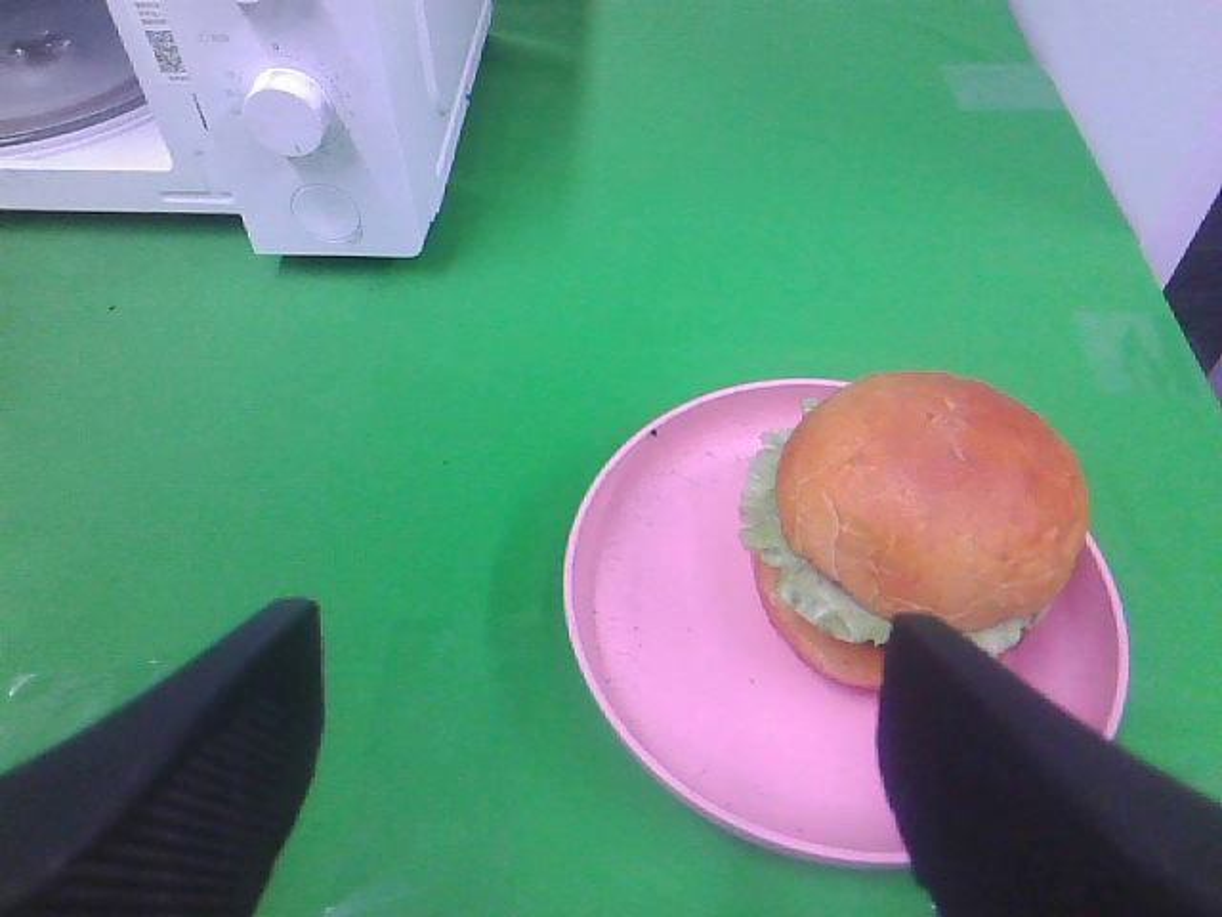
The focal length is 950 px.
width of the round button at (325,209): 3.4 centimeters.
